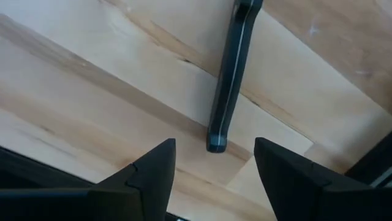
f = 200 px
The knife @ x=229, y=80 lies roughly 1.7 inches from the fingertips.
